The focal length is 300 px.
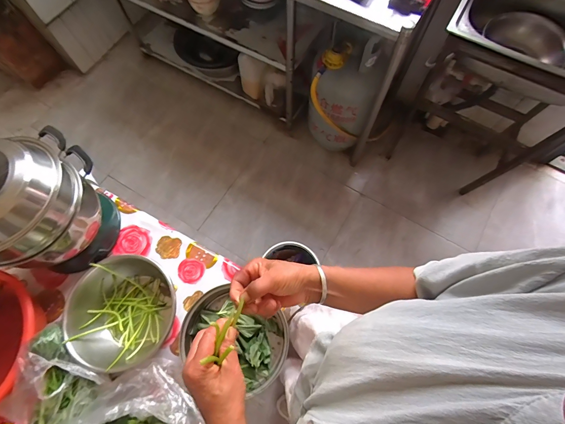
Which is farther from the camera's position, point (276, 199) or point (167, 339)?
point (276, 199)

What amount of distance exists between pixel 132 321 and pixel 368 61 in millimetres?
1180

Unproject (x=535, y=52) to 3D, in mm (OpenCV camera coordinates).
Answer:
(860, -542, 1022)

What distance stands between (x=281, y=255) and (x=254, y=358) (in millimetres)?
516

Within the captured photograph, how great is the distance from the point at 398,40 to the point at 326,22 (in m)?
0.46

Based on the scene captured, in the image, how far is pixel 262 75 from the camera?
1.40 m

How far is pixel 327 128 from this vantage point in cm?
139.7

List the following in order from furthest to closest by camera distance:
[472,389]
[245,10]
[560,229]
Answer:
[560,229] → [245,10] → [472,389]

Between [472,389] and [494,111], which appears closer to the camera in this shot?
[472,389]

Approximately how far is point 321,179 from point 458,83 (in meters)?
0.78

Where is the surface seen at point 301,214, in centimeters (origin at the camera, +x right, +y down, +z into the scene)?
(9.5, 1.4, 151.7)

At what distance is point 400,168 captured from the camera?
1.60m

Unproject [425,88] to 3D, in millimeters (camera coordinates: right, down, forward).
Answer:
(632, -544, 1324)

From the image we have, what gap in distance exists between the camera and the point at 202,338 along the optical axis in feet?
1.18

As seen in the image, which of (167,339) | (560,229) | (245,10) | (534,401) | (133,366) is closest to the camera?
(534,401)

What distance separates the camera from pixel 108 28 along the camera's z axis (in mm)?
1809

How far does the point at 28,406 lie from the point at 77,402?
139 mm

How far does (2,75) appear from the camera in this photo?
6.116ft

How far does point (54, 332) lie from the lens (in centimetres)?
73.5

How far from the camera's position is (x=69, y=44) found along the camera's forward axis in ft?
5.53

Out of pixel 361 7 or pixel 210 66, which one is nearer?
pixel 361 7

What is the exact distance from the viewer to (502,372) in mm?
211

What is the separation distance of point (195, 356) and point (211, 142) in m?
1.63
